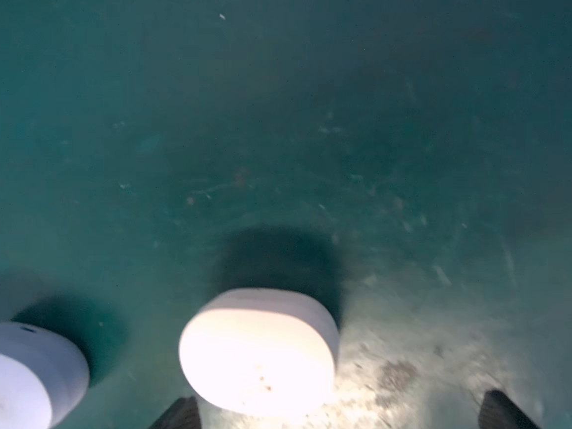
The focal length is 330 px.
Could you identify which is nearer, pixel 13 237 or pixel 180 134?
pixel 180 134

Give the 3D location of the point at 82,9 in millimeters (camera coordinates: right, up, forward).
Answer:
(-78, 75, 143)

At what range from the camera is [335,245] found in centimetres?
13.1

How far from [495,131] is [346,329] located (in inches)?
3.58

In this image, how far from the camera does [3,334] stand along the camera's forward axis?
16.5 centimetres

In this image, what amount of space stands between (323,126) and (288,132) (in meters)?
0.013

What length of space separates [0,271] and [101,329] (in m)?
0.058

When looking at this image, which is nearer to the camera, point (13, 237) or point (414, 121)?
point (414, 121)

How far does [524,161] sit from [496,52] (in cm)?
3.5

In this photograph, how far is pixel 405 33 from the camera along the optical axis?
0.361ft

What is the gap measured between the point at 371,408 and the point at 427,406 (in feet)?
0.078

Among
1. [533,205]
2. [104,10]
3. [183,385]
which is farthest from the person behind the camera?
[183,385]

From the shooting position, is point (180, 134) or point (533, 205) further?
point (180, 134)

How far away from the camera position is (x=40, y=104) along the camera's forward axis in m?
0.157

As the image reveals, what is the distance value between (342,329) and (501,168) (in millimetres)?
84

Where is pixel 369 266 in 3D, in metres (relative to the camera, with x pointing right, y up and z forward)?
(0.034, -0.019, 0.129)

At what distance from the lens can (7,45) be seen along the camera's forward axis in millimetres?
156

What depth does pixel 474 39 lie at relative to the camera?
0.341 feet

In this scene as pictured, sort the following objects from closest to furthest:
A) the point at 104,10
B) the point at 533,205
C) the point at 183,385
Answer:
1. the point at 533,205
2. the point at 104,10
3. the point at 183,385

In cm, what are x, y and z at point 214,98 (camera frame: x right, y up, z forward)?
(-2.6, 4.2, 13.4)

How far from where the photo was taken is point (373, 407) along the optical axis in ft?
0.459

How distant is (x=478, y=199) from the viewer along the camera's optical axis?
112 millimetres

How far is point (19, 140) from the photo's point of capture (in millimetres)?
164
